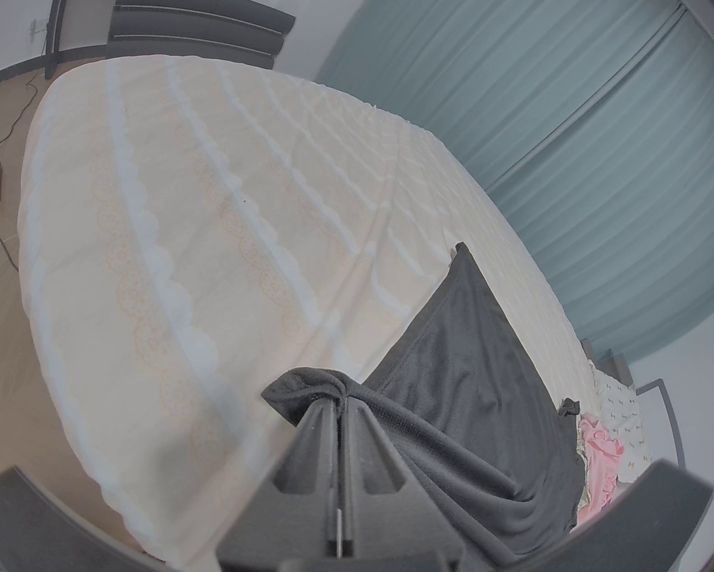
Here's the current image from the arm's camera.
Out of point (219, 260) and point (330, 152), which is closer in?
=> point (219, 260)
Need depth of point (233, 255) from the camera. Measure in cm. Number only.
=> 13.7
What's the depth to point (379, 351)? Measure in cm. Number only.
=> 17.0
Tell me the distance from the viewpoint to point (421, 147). Measure in cm. Number only.
=> 67.8
